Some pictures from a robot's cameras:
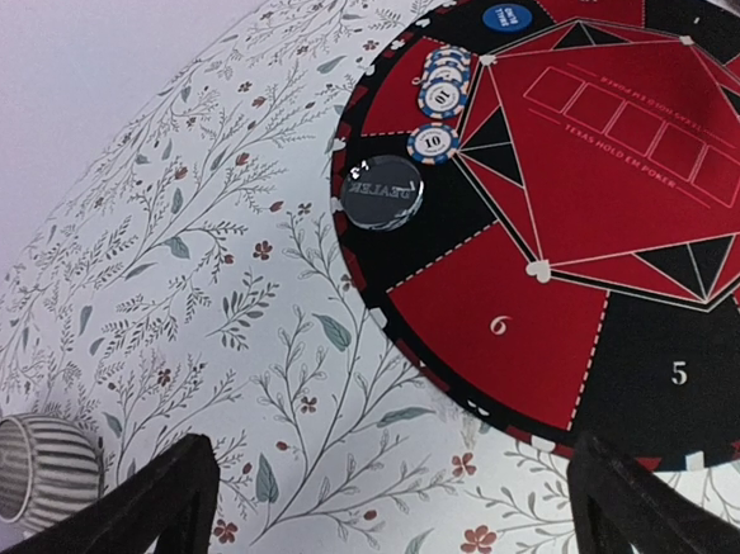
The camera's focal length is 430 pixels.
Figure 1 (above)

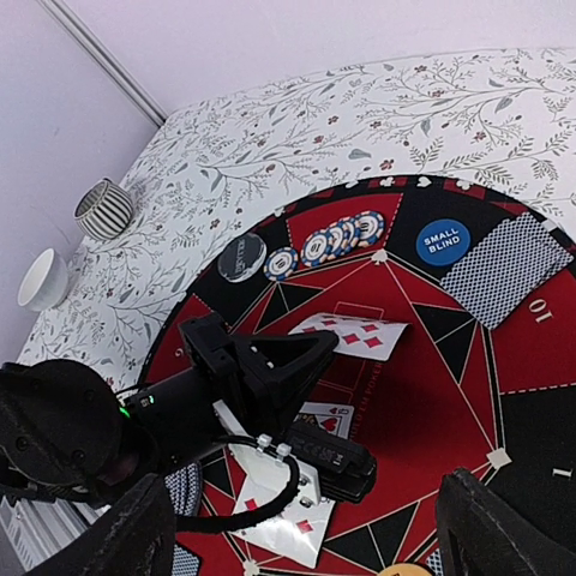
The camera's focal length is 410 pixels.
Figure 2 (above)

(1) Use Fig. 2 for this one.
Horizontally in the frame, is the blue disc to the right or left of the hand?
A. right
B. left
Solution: A.
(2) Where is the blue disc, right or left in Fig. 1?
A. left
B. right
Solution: B.
